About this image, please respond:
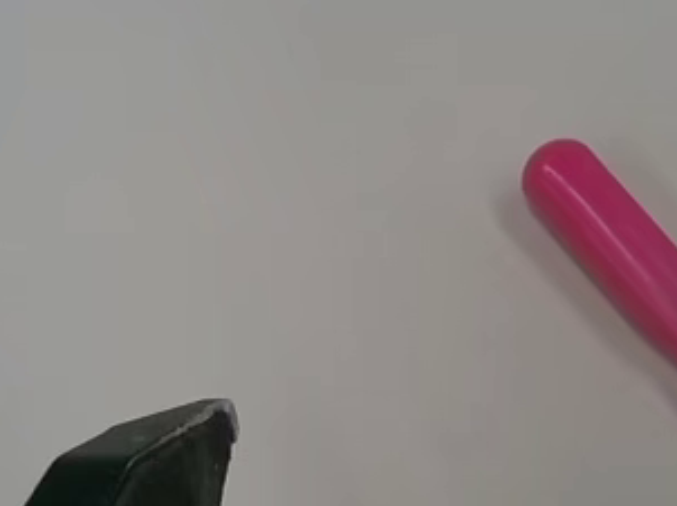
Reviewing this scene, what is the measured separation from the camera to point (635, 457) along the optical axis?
214 mm

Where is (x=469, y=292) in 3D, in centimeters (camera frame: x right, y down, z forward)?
(3.7, 1.1, 24.5)

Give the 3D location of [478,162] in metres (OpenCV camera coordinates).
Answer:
(0.043, -0.027, 0.266)

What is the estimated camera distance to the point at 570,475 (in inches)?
8.43

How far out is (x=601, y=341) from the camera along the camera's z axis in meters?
0.23

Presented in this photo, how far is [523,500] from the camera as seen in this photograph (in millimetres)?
213

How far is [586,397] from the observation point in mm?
224

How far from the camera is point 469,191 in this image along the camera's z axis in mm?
261

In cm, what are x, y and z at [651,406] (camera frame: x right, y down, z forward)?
(8.2, 4.0, 22.0)

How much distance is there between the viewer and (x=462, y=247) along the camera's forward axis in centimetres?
25.3

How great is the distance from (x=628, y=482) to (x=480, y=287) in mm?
68

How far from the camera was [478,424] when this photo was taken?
0.740ft

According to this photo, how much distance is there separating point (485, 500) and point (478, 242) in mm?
75

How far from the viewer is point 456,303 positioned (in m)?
0.24
